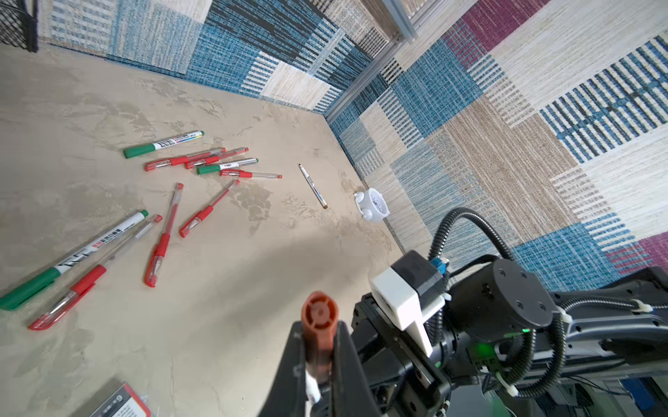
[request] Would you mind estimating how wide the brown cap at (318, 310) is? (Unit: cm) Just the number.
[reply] 1.0
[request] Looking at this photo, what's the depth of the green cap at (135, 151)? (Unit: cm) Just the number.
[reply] 33.9
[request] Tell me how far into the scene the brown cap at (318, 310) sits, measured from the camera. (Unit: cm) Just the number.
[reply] 7.8
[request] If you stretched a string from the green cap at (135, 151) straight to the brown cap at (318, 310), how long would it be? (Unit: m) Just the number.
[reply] 0.387
